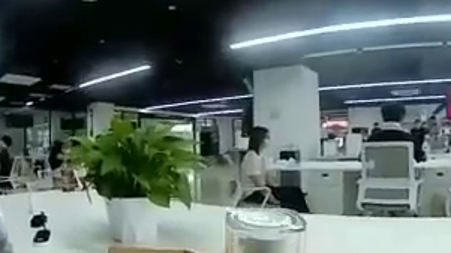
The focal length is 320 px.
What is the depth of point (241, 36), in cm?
401.6
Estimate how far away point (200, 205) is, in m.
1.383
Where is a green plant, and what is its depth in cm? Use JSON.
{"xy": [131, 162], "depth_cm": 75.4}
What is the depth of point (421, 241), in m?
0.702
